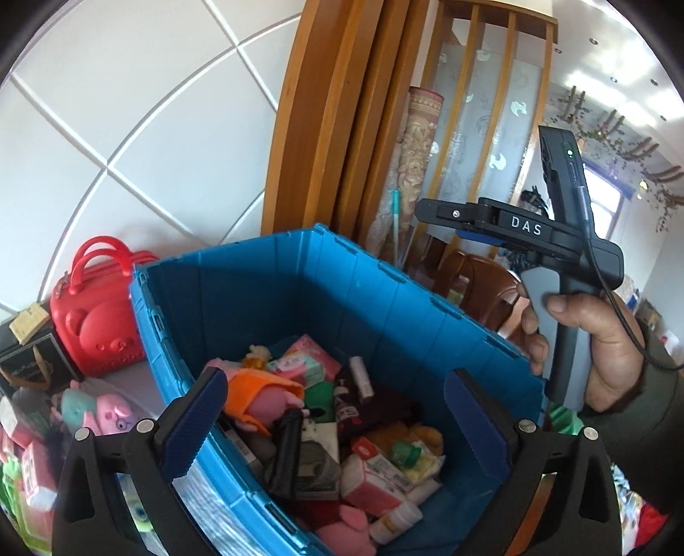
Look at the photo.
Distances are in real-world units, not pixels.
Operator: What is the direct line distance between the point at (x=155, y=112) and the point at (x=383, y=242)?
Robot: 996 mm
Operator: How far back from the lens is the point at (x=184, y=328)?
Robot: 437 mm
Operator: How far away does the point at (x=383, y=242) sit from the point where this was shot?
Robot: 1148 mm
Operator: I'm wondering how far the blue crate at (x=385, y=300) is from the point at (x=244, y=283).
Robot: 276 mm
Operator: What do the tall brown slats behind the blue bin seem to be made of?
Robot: They seem to be made of wood.
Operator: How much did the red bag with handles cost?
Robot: Can't tell from the photo.
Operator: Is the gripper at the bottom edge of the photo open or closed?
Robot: It is open.
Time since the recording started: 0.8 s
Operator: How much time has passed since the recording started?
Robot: 0.8 s
